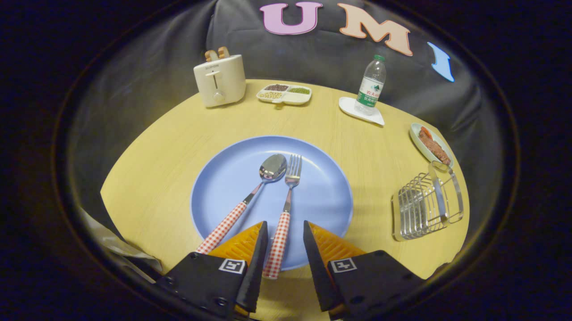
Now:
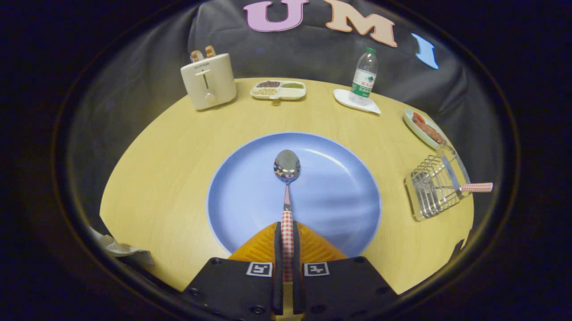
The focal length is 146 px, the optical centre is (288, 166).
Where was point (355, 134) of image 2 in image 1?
[349, 144]
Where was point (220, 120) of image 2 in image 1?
[223, 119]
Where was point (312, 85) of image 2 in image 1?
[319, 91]
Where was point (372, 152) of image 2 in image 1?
[363, 164]
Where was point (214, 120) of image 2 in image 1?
[218, 119]
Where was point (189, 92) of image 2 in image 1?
[200, 91]
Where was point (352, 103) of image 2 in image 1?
[356, 112]
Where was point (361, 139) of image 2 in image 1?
[355, 150]
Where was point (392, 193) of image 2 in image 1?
[374, 209]
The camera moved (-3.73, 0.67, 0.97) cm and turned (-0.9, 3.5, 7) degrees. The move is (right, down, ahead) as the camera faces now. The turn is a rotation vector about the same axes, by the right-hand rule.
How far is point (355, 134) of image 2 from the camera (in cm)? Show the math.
In image 1: (349, 144)
Lens distortion: too large to triangulate
Depth ≈ 27.6 cm
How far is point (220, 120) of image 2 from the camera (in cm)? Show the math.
In image 1: (223, 119)
Lens distortion: too large to triangulate
Depth ≈ 29.6 cm
